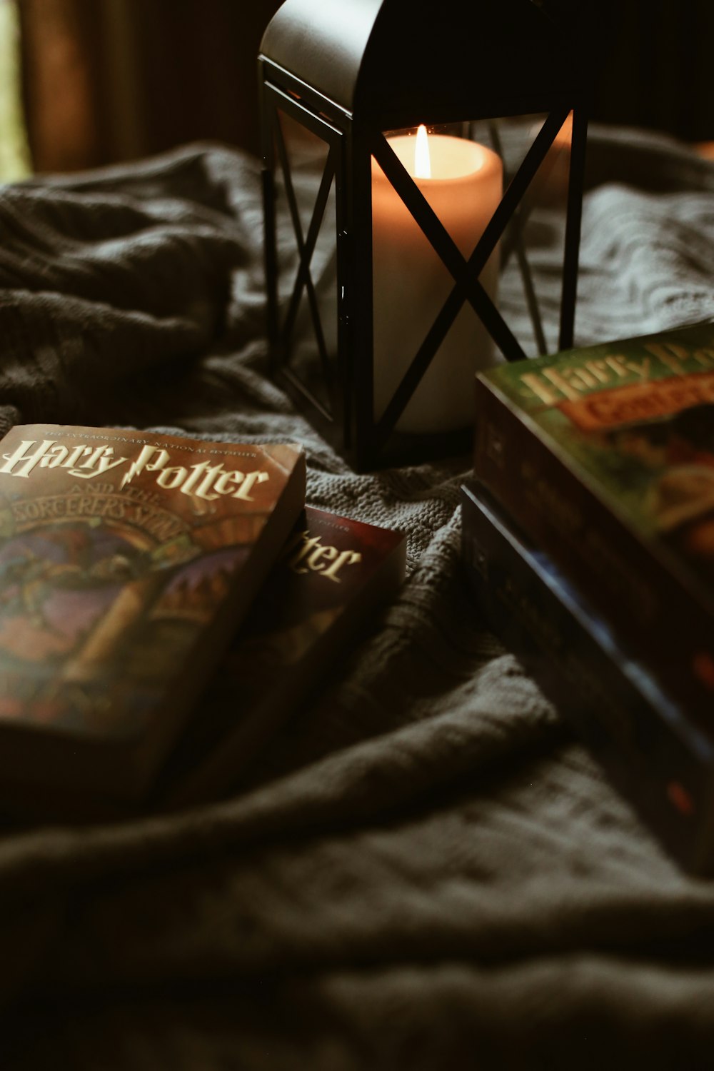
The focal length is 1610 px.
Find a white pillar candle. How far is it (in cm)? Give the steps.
Location: (429, 280)
Edge pixels: (420, 430), (440, 136)
Span in pixels = √((440 − 420)² + (430 − 136)²) = 295 px
Actual span ≈ 14.5 cm
Depth = focal length × actual span ÷ span in pixels = 1610 × 14.5 ÷ 295 = 79.1 cm
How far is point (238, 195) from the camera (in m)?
1.09
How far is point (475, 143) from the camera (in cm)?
80.3
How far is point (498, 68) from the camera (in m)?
0.74
